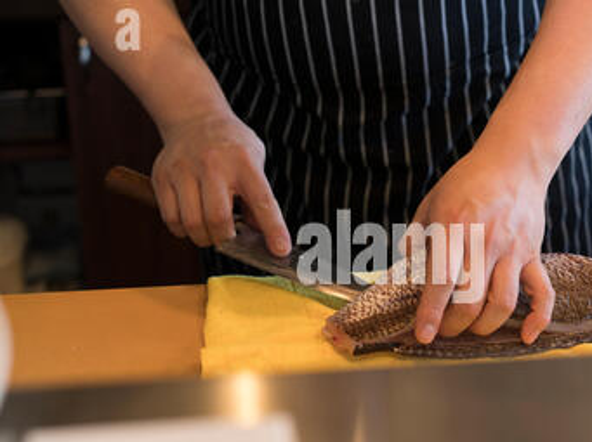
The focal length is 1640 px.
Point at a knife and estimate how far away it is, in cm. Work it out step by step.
Position in the image: (242, 243)
Edge pixels: (106, 177), (356, 295)
Size in pixels = √((356 - 106)² + (295 - 177)²) = 276 px
Actual size ≈ 26.5 cm
Distance = focal length × actual size / size in pixels = 1640 × 26.5 / 276 = 157.5 cm
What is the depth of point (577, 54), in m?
1.568
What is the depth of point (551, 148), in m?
1.552
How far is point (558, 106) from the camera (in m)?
1.556
